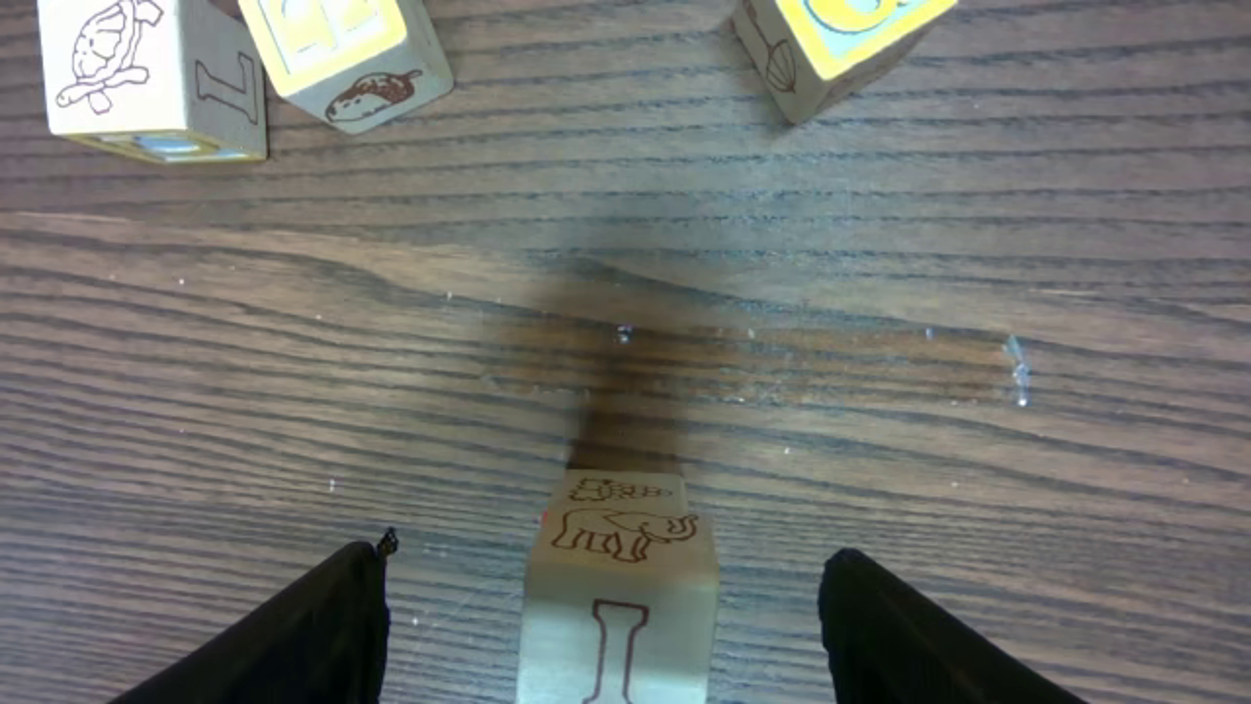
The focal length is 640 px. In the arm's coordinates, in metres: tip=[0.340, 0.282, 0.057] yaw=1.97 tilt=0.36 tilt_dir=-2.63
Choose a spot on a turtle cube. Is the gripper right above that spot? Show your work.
Turtle cube: pixel (153, 87)
Spot straight below the gripper: (618, 581)
Offset right in the image ≈ -0.098 m
Offset up in the image ≈ 0.086 m
Image right, in the arm's axes = (cos(yaw), sin(yaw)) = (cos(1.97), sin(1.97)) = (-0.389, 0.921)
Image up, in the arm's axes = (-sin(yaw), cos(yaw)) = (-0.921, -0.389)
Move = offset right × image right + offset up × image up = -0.098 × (-0.389, 0.921) + 0.086 × (-0.921, -0.389) = (-0.041, -0.124) m
New position = tip + move = (0.340, 0.282) + (-0.041, -0.124) = (0.299, 0.158) m
Distance to move = √((-0.041)² + (-0.124)²) = 0.131 m
Lined up (within 0.02 m)? 0.131 ≥ 0.02, so no
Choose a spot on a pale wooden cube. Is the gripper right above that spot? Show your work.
Pale wooden cube: pixel (622, 575)
Spot straight below the gripper: (618, 581)
Offset right in the image ≈ 0.000 m
Offset up in the image ≈ 0.001 m
Image right, in the arm's axes = (cos(yaw), sin(yaw)) = (cos(1.97), sin(1.97)) = (-0.389, 0.921)
Image up, in the arm's axes = (-sin(yaw), cos(yaw)) = (-0.921, -0.389)
Move = offset right × image right + offset up × image up = 0.000 × (-0.389, 0.921) + 0.001 × (-0.921, -0.389) = (-0.001, 0.000) m
New position = tip + move = (0.340, 0.282) + (-0.001, 0.000) = (0.339, 0.282) m
Distance to move = √((-0.001)² + 0.000²) = 0.001 m
Lined up (within 0.02 m)? 0.001 < 0.02, so yes
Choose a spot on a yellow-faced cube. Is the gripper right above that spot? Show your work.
Yellow-faced cube: pixel (823, 45)
Spot straight below the gripper: (618, 581)
Offset right in the image ≈ 0.037 m
Offset up in the image ≈ 0.091 m
Image right, in the arm's axes = (cos(yaw), sin(yaw)) = (cos(1.97), sin(1.97)) = (-0.389, 0.921)
Image up, in the arm's axes = (-sin(yaw), cos(yaw)) = (-0.921, -0.389)
Move = offset right × image right + offset up × image up = 0.037 × (-0.389, 0.921) + 0.091 × (-0.921, -0.389) = (-0.098, -0.001) m
New position = tip + move = (0.340, 0.282) + (-0.098, -0.001) = (0.242, 0.281) m
Distance to move = √((-0.098)² + (-0.001)²) = 0.098 m
Lined up (within 0.02 m)? 0.098 ≥ 0.02, so no
